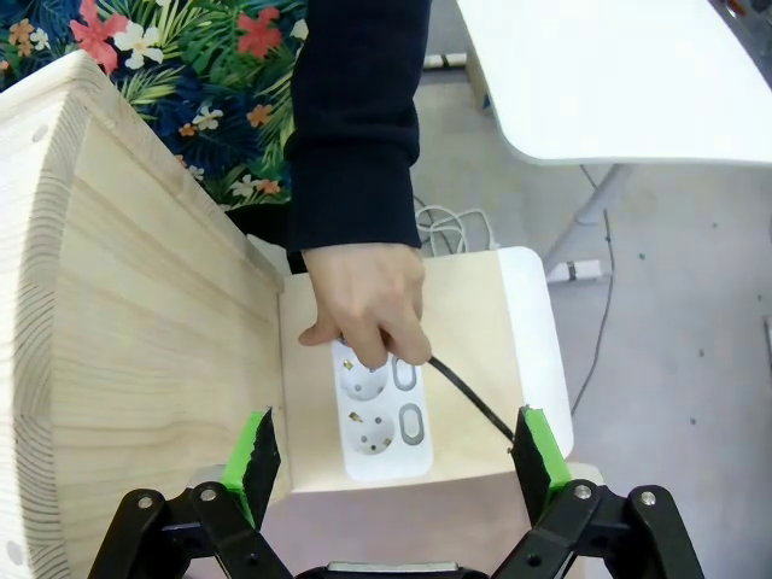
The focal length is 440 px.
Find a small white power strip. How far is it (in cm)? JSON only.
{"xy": [381, 403], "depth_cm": 33.0}
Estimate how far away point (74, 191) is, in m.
0.129
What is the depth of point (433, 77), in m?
1.670
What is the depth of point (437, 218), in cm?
147.5
